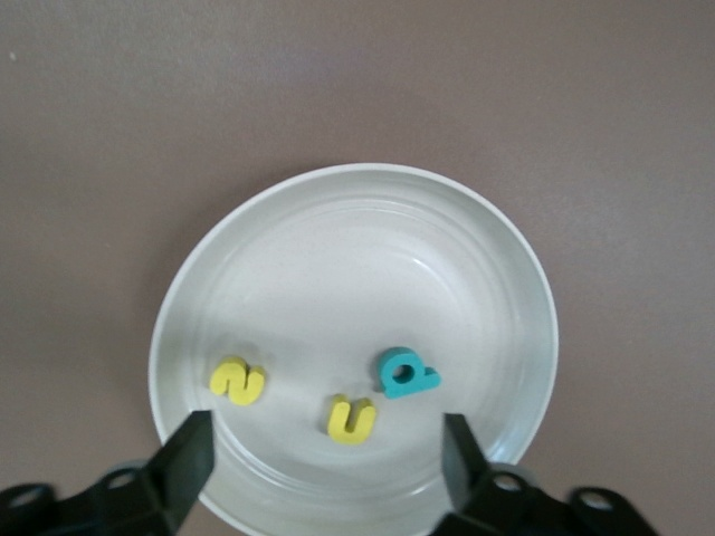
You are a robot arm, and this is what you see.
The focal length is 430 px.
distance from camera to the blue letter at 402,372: 23 cm.
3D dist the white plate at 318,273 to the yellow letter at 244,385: 7 cm.
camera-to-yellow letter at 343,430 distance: 23 cm.
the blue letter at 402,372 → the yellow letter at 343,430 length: 4 cm.
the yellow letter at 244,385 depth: 21 cm.
